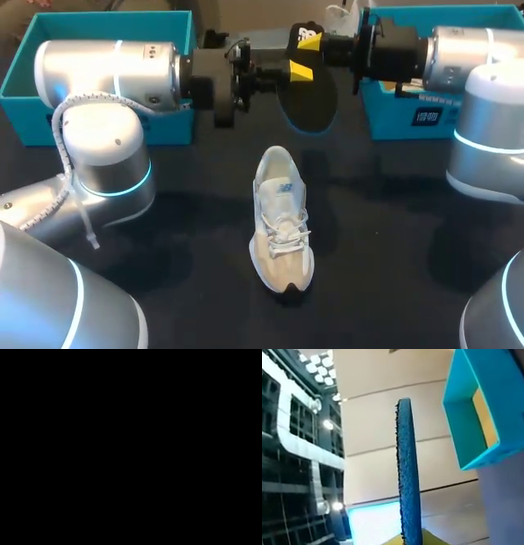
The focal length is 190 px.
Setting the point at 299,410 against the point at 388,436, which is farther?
the point at 299,410

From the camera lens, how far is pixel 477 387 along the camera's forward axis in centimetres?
65.4

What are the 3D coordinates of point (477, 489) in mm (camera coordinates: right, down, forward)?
(904, 452, 1869)

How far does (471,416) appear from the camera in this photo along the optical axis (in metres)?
0.723

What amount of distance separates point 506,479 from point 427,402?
6.358 feet

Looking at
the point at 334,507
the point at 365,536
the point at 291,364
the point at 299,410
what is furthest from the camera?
the point at 334,507

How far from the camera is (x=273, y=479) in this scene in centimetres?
472.7

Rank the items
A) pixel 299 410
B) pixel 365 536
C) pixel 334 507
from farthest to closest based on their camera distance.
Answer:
pixel 334 507 > pixel 299 410 > pixel 365 536

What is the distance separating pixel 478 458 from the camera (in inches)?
18.07

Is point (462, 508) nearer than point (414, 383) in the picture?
Yes

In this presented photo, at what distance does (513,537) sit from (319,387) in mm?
7233

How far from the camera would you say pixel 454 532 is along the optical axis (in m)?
1.861

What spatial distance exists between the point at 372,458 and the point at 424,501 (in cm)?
79.5

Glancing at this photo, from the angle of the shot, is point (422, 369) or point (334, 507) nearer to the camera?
point (422, 369)

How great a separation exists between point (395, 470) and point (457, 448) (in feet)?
4.818

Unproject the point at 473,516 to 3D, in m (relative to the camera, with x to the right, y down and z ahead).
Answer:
(0.876, 0.769, 1.848)

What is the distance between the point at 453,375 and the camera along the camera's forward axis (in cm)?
56.9

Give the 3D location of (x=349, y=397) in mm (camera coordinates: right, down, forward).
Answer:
(-606, -692, 2500)

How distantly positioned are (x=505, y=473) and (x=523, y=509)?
0.493 ft

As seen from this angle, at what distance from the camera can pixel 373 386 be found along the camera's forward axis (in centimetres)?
247.1

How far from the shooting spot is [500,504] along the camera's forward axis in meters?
0.643

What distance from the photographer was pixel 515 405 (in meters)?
0.342

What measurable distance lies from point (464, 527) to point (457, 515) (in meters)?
0.177
